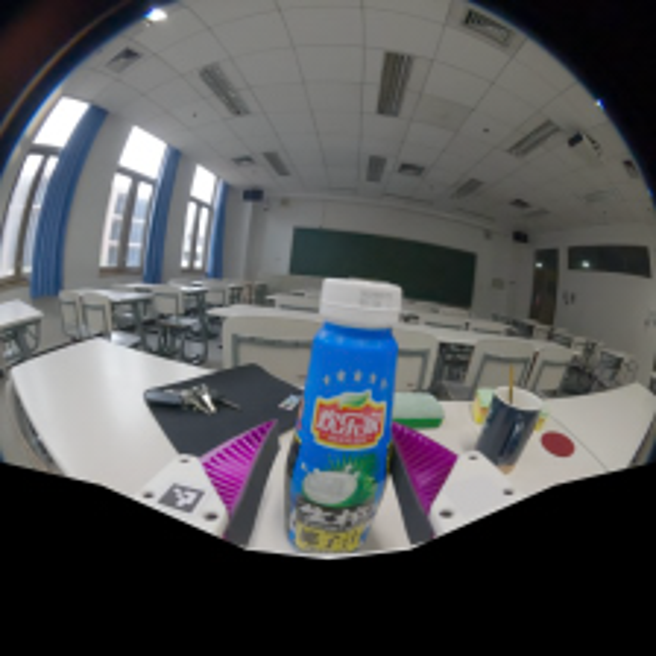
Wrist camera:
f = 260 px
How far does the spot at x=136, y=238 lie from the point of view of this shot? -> 10 feet
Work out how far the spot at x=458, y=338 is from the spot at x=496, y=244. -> 21 feet
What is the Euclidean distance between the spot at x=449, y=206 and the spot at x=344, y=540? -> 21 feet
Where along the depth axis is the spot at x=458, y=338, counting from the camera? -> 4 feet
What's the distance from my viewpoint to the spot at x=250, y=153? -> 11 feet
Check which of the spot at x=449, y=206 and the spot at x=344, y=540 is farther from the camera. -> The spot at x=449, y=206
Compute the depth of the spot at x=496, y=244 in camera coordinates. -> 19 feet
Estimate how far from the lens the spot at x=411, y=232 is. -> 19 feet
